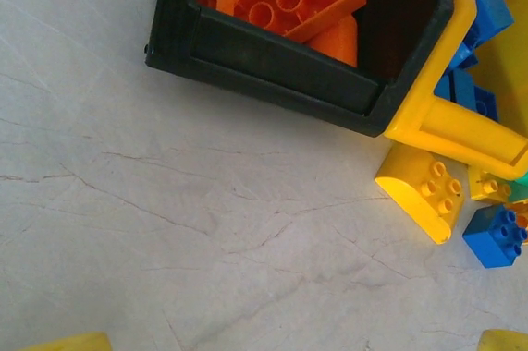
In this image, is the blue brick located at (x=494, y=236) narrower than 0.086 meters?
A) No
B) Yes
B
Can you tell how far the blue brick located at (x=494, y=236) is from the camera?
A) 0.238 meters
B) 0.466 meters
A
